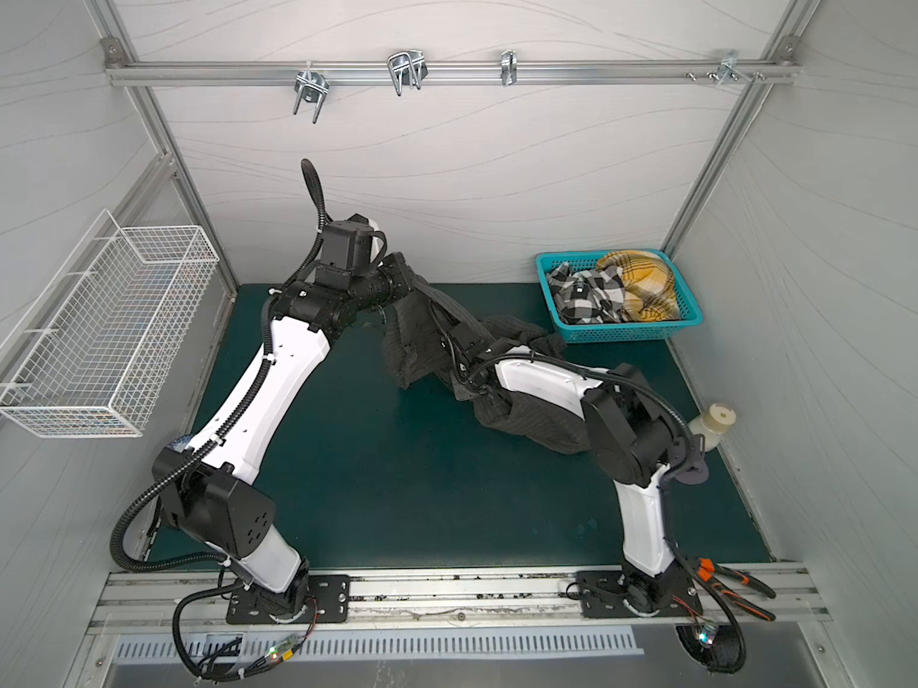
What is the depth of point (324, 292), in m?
0.569
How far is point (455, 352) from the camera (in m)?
0.796
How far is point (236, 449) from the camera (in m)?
0.440
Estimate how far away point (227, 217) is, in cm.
109.7
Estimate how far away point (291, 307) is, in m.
0.533
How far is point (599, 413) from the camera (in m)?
0.532
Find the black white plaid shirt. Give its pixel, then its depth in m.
(585, 296), 1.080 m
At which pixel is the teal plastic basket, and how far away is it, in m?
(568, 333), 1.060 m
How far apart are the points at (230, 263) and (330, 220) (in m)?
0.671
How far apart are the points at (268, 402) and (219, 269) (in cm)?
86.5
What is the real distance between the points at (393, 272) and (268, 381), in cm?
27.2
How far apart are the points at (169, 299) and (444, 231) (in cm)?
69.8
